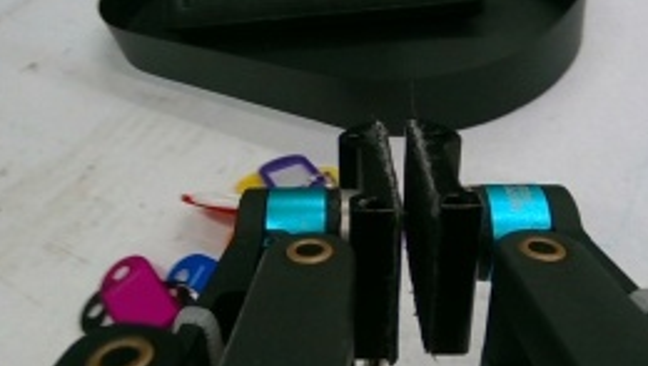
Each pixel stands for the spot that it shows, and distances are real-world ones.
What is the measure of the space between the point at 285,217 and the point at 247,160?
15.6cm

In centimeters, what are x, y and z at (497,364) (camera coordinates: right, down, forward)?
(2.6, 2.7, 7.9)

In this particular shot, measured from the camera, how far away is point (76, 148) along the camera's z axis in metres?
0.290

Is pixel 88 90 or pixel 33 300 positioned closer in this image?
pixel 33 300

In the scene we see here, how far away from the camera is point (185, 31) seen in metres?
0.332

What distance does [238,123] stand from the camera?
270 millimetres

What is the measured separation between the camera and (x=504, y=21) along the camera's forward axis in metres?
0.276

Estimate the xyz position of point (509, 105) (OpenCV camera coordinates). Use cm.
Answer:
(7.8, -3.2, 22.3)

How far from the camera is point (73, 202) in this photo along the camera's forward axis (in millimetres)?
257

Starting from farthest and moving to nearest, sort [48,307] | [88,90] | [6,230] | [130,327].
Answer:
[88,90], [6,230], [48,307], [130,327]

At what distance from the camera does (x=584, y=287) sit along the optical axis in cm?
6.6

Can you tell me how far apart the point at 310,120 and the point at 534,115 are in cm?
10.0

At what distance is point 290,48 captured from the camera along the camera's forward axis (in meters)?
0.309

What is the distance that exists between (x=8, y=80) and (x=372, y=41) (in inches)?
9.66

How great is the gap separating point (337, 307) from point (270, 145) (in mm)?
191

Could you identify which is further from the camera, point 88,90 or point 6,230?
point 88,90

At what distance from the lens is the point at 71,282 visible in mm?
221

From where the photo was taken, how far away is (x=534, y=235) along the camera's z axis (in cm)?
7.8

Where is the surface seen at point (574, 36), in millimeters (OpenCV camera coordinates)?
(108, -63, 228)

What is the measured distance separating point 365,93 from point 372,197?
13.7cm

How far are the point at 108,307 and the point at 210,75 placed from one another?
0.135m

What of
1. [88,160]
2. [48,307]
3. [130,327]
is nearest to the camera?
[130,327]

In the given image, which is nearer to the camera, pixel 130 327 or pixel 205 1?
pixel 130 327
